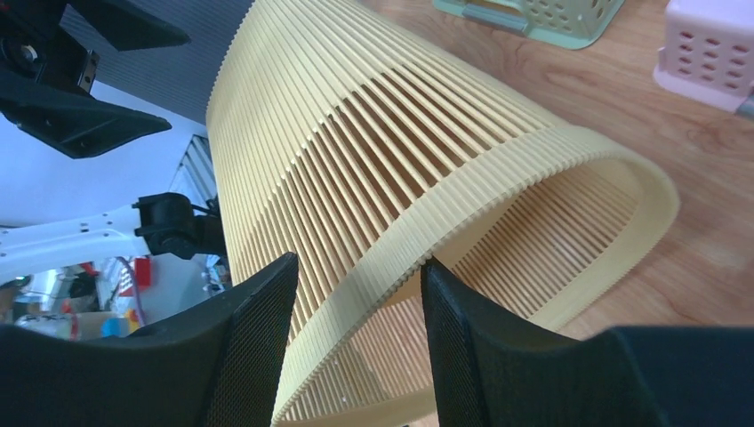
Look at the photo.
Is the pink basket seen at (705, 67) on the left or right of the gripper as seen in the photo? Answer in a sentence.
Answer: The side of the gripper that the pink basket seen at (705, 67) is on is the right.
Quick check: fingertips to the pink basket seen at (705, 67), along the approach axis, how far? Answer in a sentence.
Answer: Measured along the approach axis, the fingertips are short of the pink basket seen at (705, 67) by 15.8 cm.
